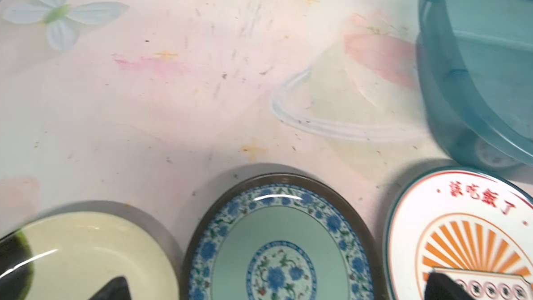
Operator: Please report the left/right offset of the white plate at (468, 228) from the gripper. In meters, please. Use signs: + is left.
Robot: -0.177
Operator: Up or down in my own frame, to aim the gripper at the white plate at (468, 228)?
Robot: down
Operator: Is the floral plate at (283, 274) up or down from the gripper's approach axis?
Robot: down
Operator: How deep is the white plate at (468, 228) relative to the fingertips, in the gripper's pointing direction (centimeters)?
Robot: 14.0
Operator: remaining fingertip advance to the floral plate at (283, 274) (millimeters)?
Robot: 92
